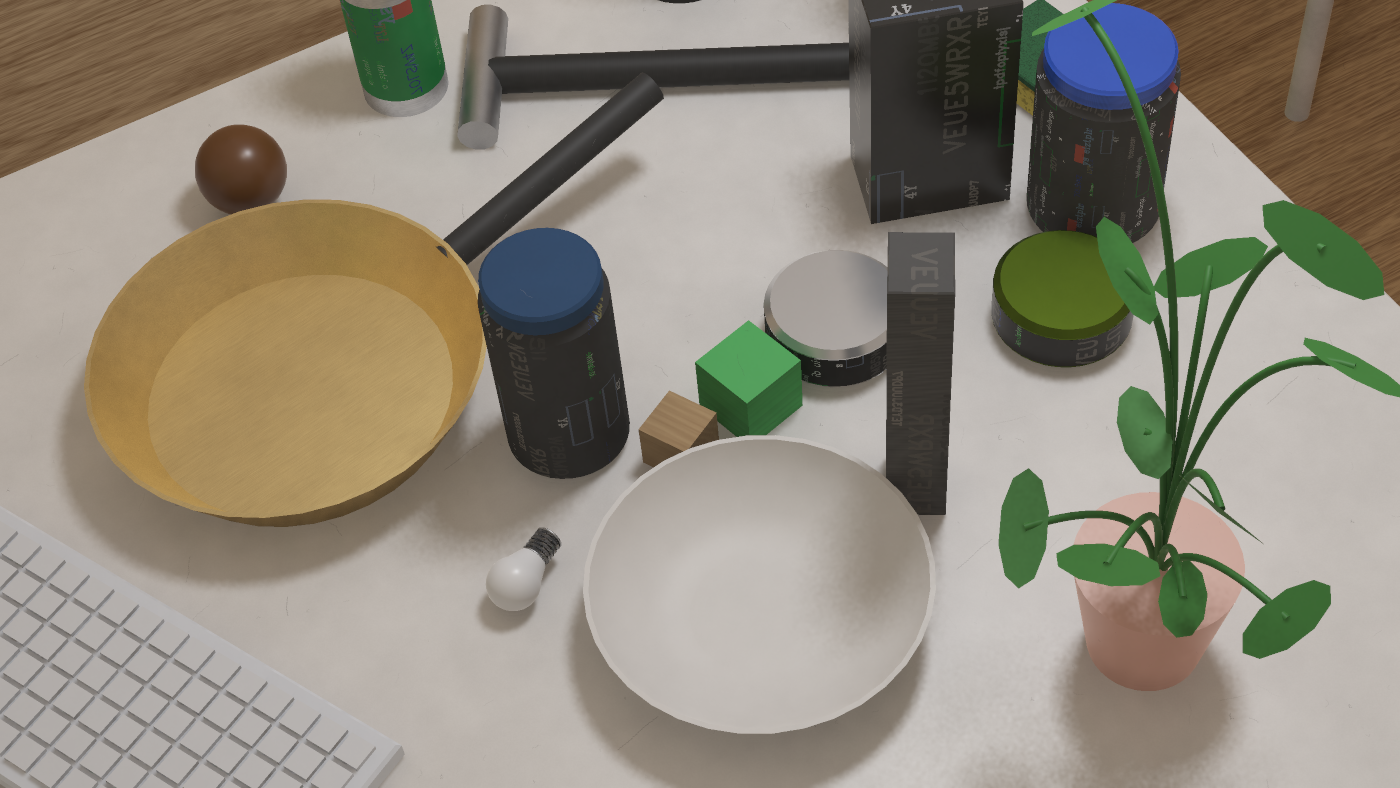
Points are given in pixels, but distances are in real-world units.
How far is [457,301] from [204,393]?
164mm

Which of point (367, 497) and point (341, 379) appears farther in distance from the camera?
point (341, 379)

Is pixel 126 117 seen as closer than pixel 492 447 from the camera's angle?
No

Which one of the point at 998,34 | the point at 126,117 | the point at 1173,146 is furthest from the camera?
the point at 126,117

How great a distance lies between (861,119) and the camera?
4.495 feet

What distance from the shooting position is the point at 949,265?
44.32 inches

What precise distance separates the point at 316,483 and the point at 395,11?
318mm

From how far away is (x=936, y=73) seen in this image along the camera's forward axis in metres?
1.313

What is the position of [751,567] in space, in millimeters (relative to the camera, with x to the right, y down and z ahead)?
(29, 98, 1254)

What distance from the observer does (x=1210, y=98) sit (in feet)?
8.573

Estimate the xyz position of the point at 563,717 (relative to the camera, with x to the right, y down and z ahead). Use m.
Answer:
(-0.074, 0.175, 1.208)

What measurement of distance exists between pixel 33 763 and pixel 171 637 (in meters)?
0.099

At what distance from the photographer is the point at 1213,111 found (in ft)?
8.531

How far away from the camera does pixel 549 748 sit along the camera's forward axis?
1.197 m

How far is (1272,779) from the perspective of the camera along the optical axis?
1160mm

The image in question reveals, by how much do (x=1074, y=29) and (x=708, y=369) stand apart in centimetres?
29.3

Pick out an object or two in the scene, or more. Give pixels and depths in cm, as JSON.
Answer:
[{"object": "hammer", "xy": [618, 70], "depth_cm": 147.6}, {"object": "can", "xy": [831, 316], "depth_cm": 132.1}]

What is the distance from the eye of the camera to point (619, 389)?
127.2 cm
